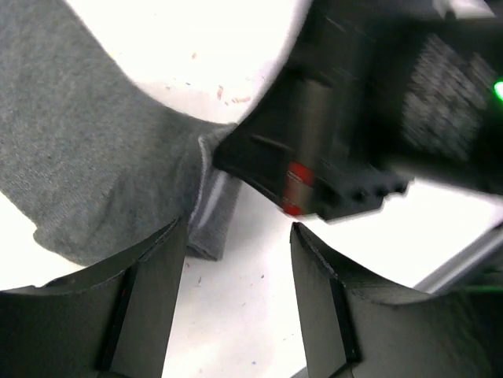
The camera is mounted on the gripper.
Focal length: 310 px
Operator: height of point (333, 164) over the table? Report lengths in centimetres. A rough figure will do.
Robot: It's 12 cm up.
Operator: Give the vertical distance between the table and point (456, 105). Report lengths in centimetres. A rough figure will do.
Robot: Its height is 15 cm.
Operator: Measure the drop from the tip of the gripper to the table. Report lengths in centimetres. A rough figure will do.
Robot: I'd estimate 6 cm.
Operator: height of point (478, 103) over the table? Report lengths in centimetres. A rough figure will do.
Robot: Its height is 15 cm.
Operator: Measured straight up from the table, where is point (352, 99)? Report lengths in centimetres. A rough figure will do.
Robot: Its height is 12 cm.
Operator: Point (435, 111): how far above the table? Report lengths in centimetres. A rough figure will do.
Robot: It's 14 cm up.
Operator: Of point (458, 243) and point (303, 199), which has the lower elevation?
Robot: Point (458, 243) is lower.
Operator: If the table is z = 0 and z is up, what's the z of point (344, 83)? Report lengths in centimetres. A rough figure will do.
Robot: Its height is 12 cm.
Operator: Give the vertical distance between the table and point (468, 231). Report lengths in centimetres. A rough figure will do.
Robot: Its height is 0 cm.
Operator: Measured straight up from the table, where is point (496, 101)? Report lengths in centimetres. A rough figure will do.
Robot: Its height is 15 cm.
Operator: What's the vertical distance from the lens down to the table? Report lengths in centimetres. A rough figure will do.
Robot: The camera is at 20 cm.
